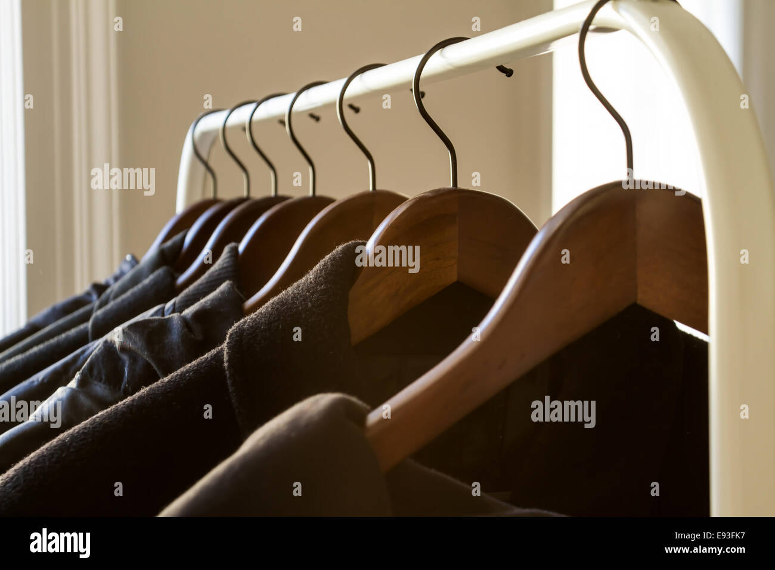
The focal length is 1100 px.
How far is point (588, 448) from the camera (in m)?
0.69
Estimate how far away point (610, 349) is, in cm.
69.0
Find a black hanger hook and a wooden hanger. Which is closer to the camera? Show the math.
Black hanger hook: at (425, 114), depth ≈ 73.3 cm
Wooden hanger: at (563, 299), depth ≈ 54.7 cm
Depths: 54.7 < 73.3
Closer: wooden hanger
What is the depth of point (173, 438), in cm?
60.9
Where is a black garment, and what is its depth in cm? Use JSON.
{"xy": [325, 474], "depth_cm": 49.0}
